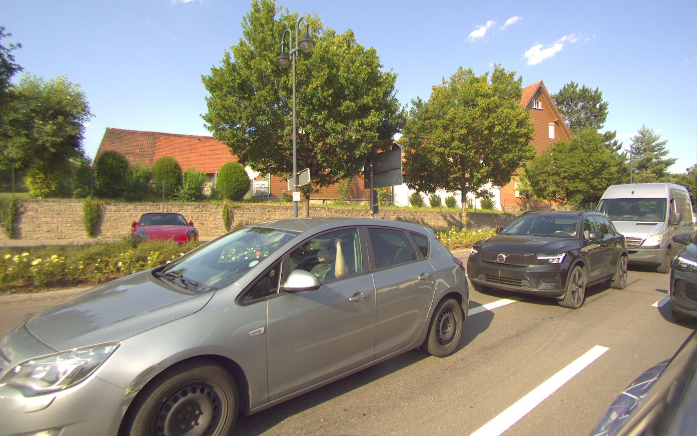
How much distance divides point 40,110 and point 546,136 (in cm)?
4072

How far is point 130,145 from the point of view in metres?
37.6

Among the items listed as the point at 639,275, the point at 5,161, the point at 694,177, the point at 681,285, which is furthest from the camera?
the point at 694,177

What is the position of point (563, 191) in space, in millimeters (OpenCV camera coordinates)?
(14309, -1404, 23515)

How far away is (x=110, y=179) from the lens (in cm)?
1986

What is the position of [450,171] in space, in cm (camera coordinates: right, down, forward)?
(544, -208, 1837)

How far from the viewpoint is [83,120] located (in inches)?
797

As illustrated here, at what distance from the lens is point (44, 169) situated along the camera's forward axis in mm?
19037

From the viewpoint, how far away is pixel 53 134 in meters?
18.3

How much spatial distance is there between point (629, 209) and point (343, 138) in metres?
9.64

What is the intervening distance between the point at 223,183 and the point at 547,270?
19.9m

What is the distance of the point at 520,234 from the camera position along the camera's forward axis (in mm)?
6811

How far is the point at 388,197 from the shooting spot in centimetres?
2978

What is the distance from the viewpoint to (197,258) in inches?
137

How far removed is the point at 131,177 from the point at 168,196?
2.12 metres

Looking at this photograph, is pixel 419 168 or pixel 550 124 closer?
pixel 419 168

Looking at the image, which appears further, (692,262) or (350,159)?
(350,159)

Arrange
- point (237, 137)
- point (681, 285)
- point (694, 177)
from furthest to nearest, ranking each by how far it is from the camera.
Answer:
point (694, 177), point (237, 137), point (681, 285)

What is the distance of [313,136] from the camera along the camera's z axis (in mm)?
12156

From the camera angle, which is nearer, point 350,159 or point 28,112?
point 350,159

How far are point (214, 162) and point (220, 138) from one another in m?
26.6

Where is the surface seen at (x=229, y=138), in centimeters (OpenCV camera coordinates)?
(-402, -254, 1273)

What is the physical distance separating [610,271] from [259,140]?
10366mm
